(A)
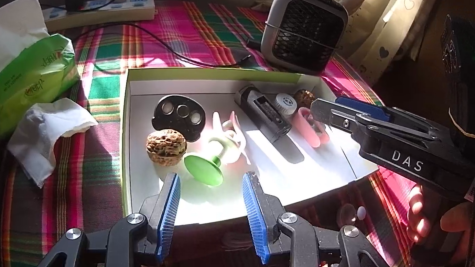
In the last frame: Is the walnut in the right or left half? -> left
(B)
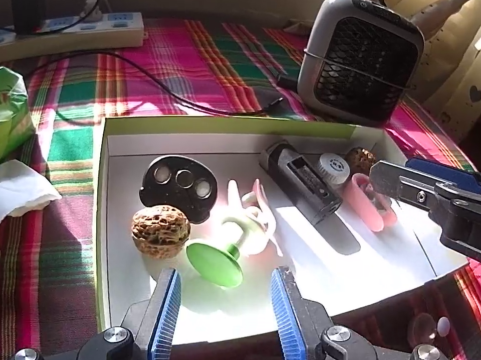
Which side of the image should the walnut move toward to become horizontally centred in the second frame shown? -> right
